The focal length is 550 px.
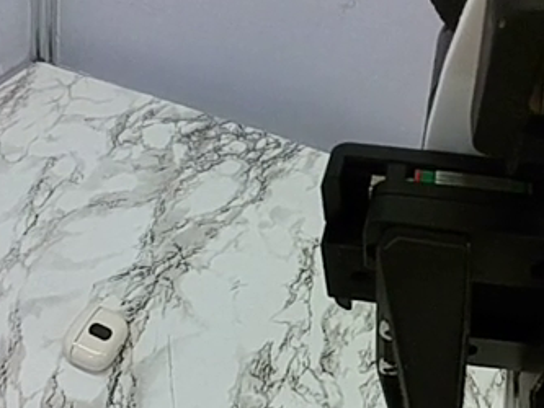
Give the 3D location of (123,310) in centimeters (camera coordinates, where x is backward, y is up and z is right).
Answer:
(-46.1, -8.9, -13.0)

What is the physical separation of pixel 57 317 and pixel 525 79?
44.8 cm

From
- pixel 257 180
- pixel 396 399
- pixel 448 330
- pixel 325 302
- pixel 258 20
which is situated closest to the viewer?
pixel 448 330

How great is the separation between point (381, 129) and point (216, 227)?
273 millimetres

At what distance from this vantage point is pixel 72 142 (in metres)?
0.630

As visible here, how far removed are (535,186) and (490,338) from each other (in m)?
0.050

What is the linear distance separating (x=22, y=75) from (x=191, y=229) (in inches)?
15.47

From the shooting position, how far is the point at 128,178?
1.949ft

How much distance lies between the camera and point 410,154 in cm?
13.8

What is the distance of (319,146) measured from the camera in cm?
74.9

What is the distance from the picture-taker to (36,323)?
436 mm

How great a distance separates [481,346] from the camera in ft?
0.503

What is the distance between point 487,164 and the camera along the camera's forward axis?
132 millimetres

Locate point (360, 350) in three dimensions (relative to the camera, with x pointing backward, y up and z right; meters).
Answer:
(-0.464, -0.127, 0.075)

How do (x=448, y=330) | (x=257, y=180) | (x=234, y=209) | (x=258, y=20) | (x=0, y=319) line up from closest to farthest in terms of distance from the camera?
(x=448, y=330)
(x=0, y=319)
(x=234, y=209)
(x=257, y=180)
(x=258, y=20)

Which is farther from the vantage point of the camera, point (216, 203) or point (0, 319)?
point (216, 203)

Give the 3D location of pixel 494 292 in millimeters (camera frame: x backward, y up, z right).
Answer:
(-143, -25, 62)

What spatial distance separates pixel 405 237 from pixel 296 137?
25.19 inches

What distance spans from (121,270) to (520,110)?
45.7 cm

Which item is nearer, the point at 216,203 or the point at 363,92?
the point at 216,203

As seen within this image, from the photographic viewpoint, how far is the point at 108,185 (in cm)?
58.1

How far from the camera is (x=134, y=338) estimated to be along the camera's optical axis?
442 mm

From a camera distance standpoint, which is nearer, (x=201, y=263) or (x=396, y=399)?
(x=396, y=399)
